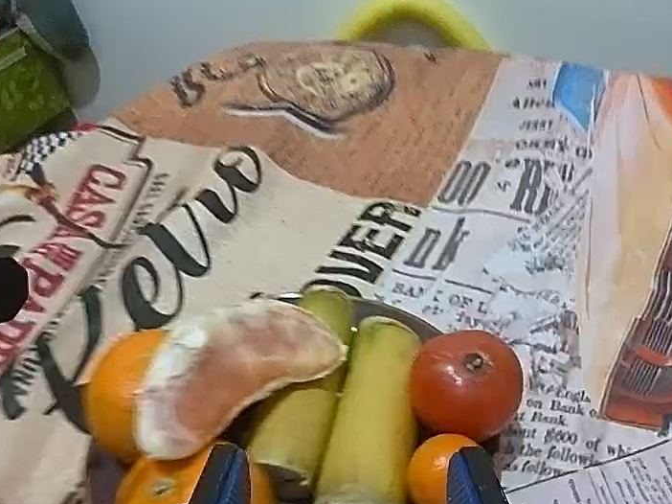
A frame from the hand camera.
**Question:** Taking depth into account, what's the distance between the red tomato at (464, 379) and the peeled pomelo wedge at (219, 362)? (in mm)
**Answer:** 99 millimetres

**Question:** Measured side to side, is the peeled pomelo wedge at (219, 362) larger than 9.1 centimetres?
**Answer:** No

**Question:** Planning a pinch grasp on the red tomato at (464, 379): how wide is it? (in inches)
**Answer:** 2 inches

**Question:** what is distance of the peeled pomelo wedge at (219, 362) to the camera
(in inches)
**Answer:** 9 inches

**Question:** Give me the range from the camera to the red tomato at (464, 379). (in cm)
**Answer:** 23 centimetres

